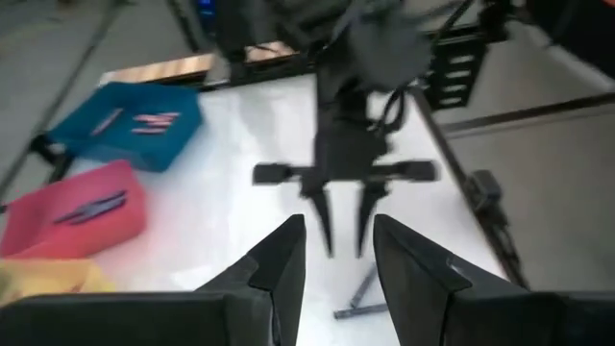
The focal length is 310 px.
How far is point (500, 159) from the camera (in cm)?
164.1
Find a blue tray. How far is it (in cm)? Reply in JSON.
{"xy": [150, 150], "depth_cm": 55.8}
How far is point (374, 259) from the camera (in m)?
0.46
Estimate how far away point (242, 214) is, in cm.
53.4
